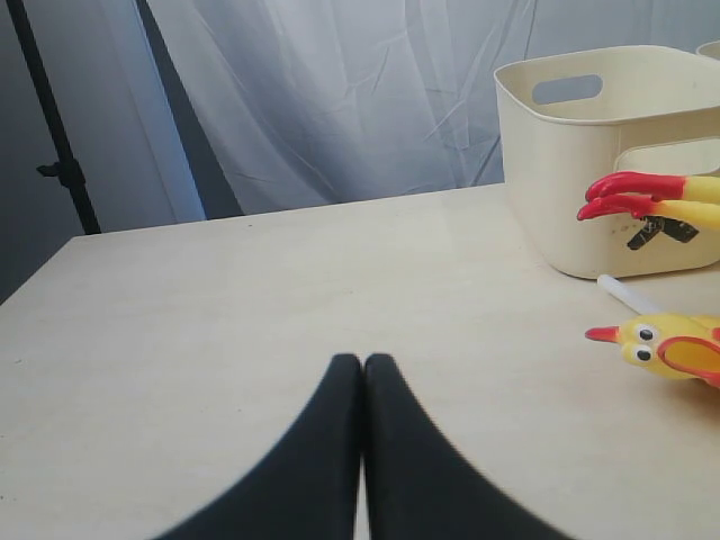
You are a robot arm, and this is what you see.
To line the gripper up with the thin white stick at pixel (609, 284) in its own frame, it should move 203 mm to the right and 119 mm down.
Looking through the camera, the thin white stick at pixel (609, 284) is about 457 mm away.
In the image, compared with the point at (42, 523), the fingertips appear higher.
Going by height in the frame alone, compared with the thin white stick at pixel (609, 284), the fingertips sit lower.
